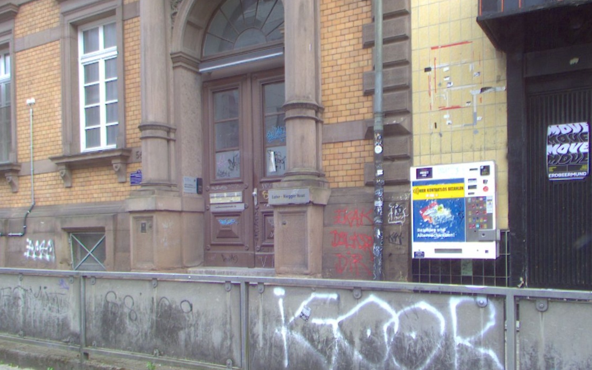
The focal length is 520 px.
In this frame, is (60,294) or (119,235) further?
(119,235)

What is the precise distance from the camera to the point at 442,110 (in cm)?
648

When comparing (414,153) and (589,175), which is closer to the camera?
(589,175)

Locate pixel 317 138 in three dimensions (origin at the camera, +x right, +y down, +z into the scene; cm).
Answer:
(28, -59, 707)

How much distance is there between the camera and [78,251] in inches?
372

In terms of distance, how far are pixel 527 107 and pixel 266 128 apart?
3867 millimetres

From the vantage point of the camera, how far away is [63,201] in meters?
9.81

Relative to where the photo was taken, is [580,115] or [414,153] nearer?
[580,115]

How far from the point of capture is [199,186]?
343 inches

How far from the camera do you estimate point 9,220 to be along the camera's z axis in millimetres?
10221

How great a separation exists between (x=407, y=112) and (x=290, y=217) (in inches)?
76.8

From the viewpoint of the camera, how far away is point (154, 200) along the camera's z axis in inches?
312

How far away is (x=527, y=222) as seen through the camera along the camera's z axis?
593 centimetres

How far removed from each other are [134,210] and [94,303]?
10.0 feet

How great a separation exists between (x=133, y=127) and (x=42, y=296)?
4008mm

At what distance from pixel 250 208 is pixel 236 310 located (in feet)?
13.6

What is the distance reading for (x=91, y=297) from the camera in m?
5.19

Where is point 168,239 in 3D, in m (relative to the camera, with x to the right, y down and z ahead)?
(-1.98, 0.82, 8.09)

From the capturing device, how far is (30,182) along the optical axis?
10.3 metres

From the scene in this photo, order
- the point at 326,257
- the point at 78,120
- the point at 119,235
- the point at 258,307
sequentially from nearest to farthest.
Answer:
the point at 258,307 < the point at 326,257 < the point at 119,235 < the point at 78,120

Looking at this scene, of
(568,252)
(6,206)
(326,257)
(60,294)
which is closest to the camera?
(60,294)

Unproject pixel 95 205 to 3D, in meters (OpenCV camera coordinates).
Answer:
(-3.55, 0.35, 9.30)

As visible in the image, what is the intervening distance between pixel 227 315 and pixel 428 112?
3.69 metres
